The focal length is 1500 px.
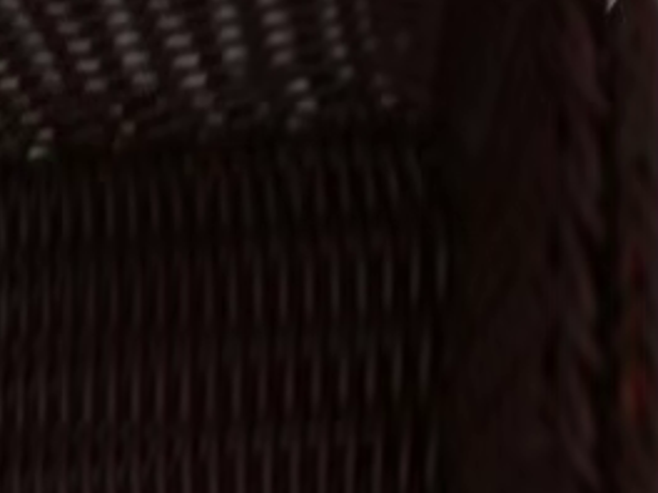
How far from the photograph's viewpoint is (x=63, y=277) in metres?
0.395

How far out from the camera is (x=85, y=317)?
389 mm

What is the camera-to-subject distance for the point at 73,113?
15.58 inches

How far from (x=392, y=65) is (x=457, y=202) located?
0.120 feet

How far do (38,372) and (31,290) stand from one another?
0.024 metres

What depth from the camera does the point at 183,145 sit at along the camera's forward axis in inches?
15.80

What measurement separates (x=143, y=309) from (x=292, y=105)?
0.065m

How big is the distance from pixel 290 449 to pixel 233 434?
15 mm

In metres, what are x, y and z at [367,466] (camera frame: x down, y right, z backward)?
(0.052, 0.009, -0.355)

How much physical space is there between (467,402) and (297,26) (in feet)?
0.323

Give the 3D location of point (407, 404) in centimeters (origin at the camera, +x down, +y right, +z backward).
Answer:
(3.8, 1.9, -35.9)

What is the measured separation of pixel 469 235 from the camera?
1.171 ft

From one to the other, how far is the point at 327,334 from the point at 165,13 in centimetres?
8.6

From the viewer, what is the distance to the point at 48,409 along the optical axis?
0.380 metres

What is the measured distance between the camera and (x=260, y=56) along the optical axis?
37.4cm

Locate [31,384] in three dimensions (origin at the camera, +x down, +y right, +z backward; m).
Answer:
(0.035, -0.077, -0.385)

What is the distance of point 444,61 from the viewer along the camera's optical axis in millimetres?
358

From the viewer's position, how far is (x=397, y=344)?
14.38 inches
